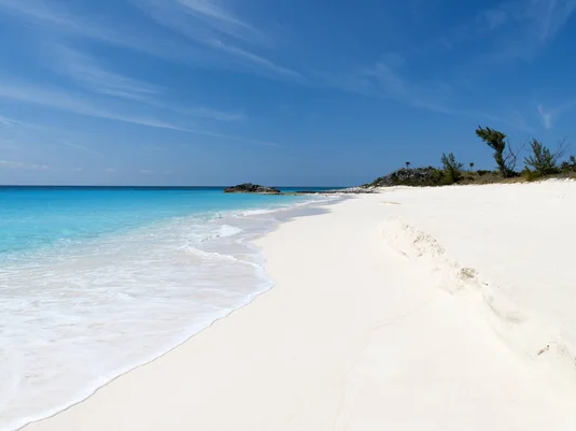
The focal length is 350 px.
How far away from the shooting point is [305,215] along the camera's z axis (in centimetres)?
1459

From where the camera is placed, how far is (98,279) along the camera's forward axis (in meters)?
4.89

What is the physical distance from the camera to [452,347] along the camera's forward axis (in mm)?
2555

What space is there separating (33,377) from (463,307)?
3.45 meters

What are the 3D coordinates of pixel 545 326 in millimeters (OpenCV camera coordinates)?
(1579, 681, 2155)

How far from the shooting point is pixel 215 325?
326cm

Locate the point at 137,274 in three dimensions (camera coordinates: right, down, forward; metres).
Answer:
(-2.29, 0.90, 5.20)

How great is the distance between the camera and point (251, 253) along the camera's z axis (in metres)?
6.88

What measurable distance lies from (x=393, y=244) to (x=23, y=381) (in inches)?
211

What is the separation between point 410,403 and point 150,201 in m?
35.2

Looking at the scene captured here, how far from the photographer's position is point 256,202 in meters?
31.4

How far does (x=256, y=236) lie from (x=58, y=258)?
437cm

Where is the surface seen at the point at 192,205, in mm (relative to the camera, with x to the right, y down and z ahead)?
(-7344, -739, 26258)

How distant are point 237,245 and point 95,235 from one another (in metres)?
4.75

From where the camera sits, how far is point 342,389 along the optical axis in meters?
2.13

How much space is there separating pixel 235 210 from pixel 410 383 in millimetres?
19194

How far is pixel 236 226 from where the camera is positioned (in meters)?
11.7

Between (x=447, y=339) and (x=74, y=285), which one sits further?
(x=74, y=285)

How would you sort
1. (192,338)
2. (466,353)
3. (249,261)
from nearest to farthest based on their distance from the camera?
(466,353), (192,338), (249,261)

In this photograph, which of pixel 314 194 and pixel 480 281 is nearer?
pixel 480 281

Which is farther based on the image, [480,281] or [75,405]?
[480,281]

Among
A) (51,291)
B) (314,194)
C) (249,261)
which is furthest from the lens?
(314,194)

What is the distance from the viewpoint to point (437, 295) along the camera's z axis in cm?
362
